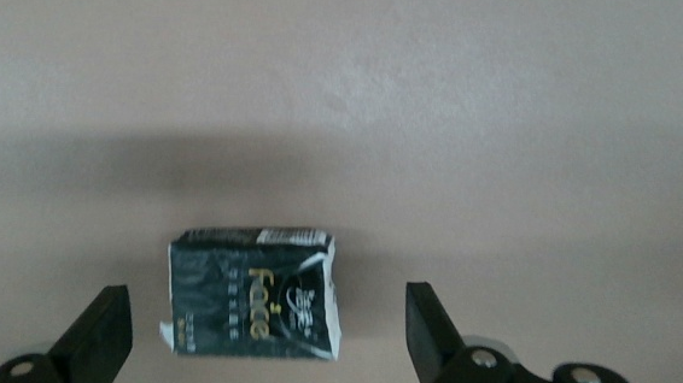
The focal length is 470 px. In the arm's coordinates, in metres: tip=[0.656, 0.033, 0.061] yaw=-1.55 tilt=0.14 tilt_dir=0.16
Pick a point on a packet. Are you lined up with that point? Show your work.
Packet: at (251, 308)
Spot straight below the gripper: (275, 266)
Offset right in the image ≈ -0.010 m
Offset up in the image ≈ -0.019 m
Image right, in the arm's axes = (cos(yaw), sin(yaw)) = (cos(-1.55), sin(-1.55)) = (0.021, -1.000)
Image up, in the arm's axes = (-sin(yaw), cos(yaw)) = (1.000, 0.021)
Move = offset right × image right + offset up × image up = -0.010 × (0.021, -1.000) + (-0.019) × (1.000, 0.021) = (-0.019, 0.010) m
Goal = tip + move = (0.656, 0.033) + (-0.019, 0.010) = (0.637, 0.043) m
Distance to move = √((-0.019)² + 0.010²) = 0.021 m
Lined up (within 0.02 m)? 0.021 ≥ 0.02, so no
